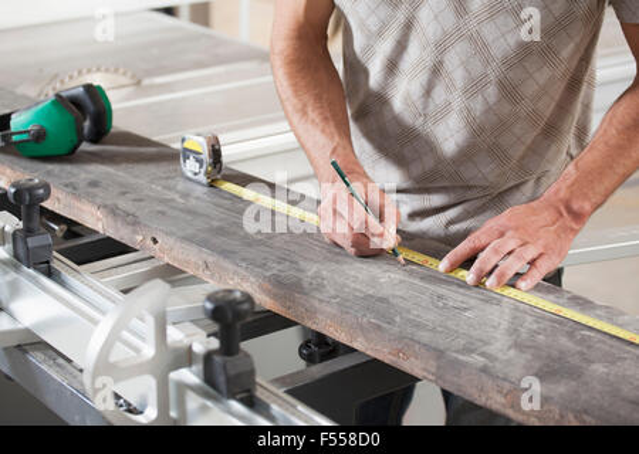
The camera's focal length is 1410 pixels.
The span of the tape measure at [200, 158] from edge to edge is 0.07 metres.
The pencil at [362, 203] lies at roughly 1.72 metres from the camera.
